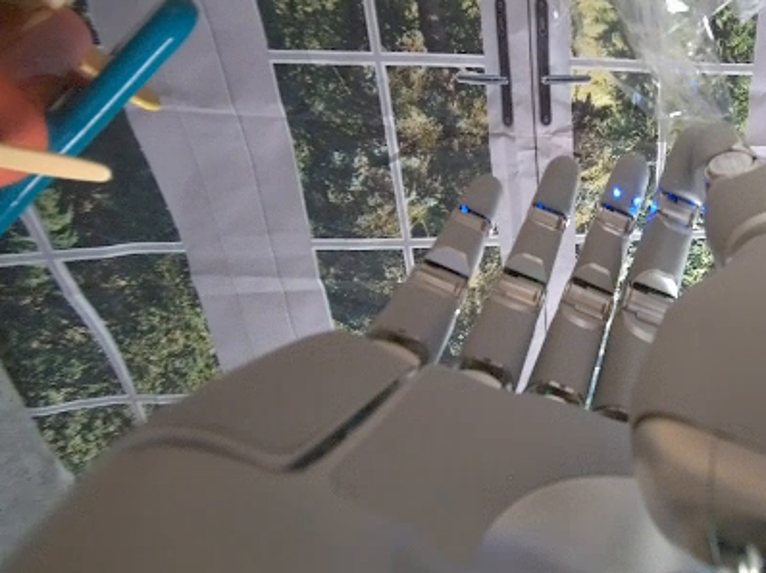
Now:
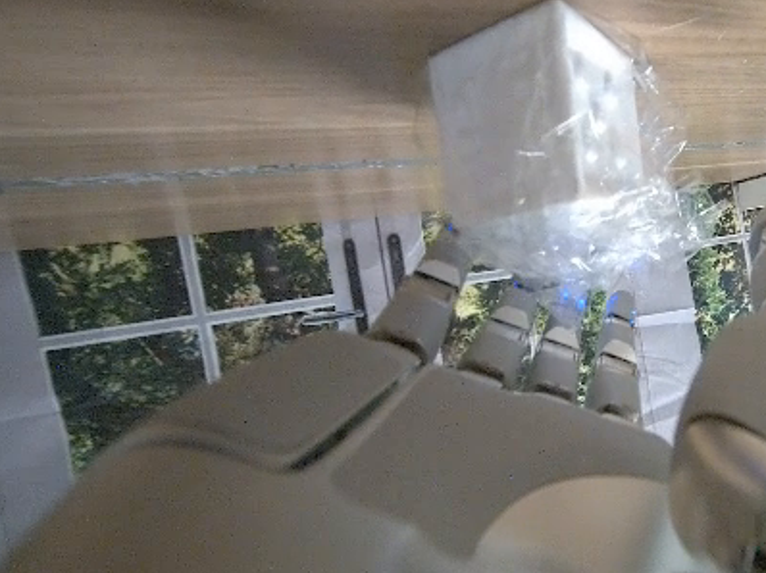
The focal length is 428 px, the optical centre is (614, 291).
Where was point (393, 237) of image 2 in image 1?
[541, 1]
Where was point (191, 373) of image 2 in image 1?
[371, 107]
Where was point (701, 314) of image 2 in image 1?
out of view
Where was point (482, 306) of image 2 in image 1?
[615, 97]
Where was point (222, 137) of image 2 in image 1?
out of view
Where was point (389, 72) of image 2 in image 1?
out of view
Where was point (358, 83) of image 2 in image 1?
out of view
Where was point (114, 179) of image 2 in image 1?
out of view
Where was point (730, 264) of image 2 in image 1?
out of view
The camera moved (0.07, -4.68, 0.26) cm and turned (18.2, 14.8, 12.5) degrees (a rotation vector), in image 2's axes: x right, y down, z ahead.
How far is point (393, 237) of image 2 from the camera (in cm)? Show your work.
Same point in image 1: (541, 1)
Lens distortion: small, but non-square pixels can throw off triangulation
Depth by eye ≈ 50.4 cm
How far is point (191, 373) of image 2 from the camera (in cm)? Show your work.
Same point in image 1: (371, 107)
Lens distortion: small, but non-square pixels can throw off triangulation
Depth by eye ≈ 44.4 cm
